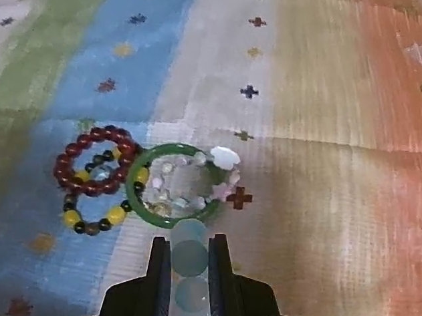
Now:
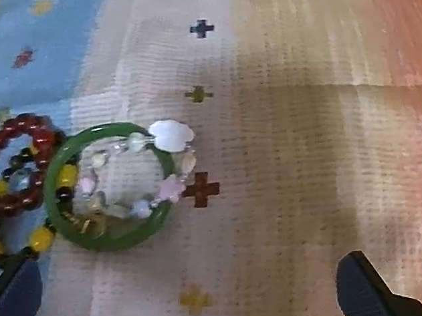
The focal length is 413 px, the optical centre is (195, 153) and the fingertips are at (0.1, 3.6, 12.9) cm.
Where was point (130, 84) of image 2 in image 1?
[195, 120]
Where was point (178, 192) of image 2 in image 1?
[225, 195]
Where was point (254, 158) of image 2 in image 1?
[278, 182]
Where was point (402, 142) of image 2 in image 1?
[378, 185]
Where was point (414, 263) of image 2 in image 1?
[379, 264]
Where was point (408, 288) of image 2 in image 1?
[373, 280]
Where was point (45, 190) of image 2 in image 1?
[125, 181]
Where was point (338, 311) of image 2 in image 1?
[324, 285]
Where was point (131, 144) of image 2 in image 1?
[195, 160]
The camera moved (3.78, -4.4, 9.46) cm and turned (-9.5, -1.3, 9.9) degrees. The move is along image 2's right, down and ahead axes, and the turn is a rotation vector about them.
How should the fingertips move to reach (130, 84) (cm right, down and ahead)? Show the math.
In image 1: (195, 120)
Lens distortion: small
With the camera's turn undone = (195, 120) rotated by (9.5, 1.3, -9.9) degrees = (193, 50)
Parallax in x = 193 - 130 = 63 px
Pixels from centre = 193 - 195 = -2 px
Depth = (focal length · move right - pixels from centre · move ahead) / parallax = (413 · 3.78 - (-2) · 9.46) / 63 = (1561.14 - (-18.92)) / 63 = 1580.06 / 63 = 25.1 cm
Right of the camera = (x - centre x) · depth / focal length = (130 - 195) · 25.1 / 413 = -4.0 cm
Down from the camera = (y - centre y) · depth / focal length = (84 - 153) · 25.1 / 413 = -4.2 cm
Offset = (right, down, depth) - fingertips = (-4.0, -4.2, 25.1) - (0.1, 3.6, 12.9) = (-4.1, -7.8, 12.2) cm
Between the fingers? no
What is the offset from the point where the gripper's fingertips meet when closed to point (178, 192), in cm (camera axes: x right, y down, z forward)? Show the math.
In image 1: (225, 195)
Lens distortion: small
With the camera's turn undone = (225, 195) rotated by (9.5, 1.3, -9.9) degrees = (235, 120)
Parallax in y = 120 - 192 = -72 px
Pixels from centre = 120 - 153 = -33 px
Depth = (focal length · move down - pixels from centre · move ahead) / parallax = (413 · (-4.4) - (-33) · 9.46) / (-72) = (-1817.2 - (-312.18)) / (-72) = -1505.02 / (-72) = 20.9 cm
Right of the camera = (x - centre x) · depth / focal length = (178 - 195) · 20.9 / 413 = -0.9 cm
Down from the camera = (y - centre y) · depth / focal length = (192 - 153) · 20.9 / 413 = 2.0 cm
Offset = (right, down, depth) - fingertips = (-0.9, 2.0, 20.9) - (0.1, 3.6, 12.9) = (-1.0, -1.6, 8.0) cm
Between the fingers? no
